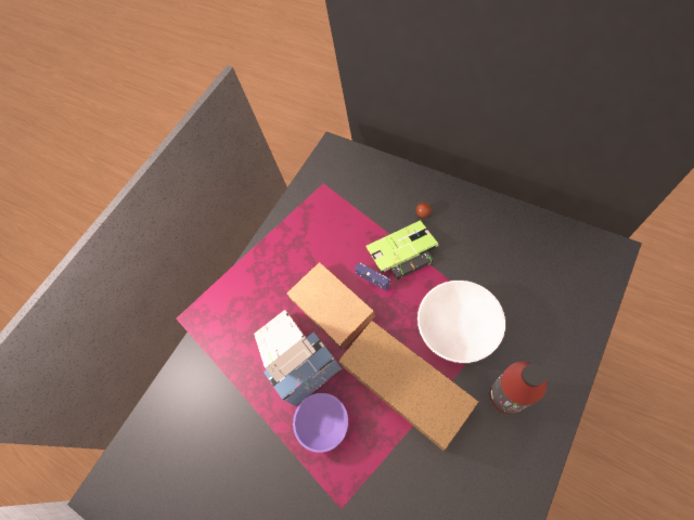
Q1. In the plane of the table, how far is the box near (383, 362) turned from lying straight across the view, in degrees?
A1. ~40 deg

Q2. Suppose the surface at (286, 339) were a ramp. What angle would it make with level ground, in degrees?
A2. ~51 deg

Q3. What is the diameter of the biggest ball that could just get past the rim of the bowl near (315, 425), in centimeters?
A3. ~9.2 cm

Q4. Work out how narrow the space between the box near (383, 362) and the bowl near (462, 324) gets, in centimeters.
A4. ~2.5 cm

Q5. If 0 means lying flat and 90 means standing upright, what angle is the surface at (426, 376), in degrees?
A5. ~0 deg

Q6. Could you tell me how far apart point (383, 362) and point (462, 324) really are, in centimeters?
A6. ~18.2 cm

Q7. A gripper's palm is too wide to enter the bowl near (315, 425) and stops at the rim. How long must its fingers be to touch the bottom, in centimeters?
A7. ~3.6 cm

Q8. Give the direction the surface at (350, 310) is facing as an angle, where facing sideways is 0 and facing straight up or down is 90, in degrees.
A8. ~90 deg

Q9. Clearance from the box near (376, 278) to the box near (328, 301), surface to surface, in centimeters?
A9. ~3.9 cm

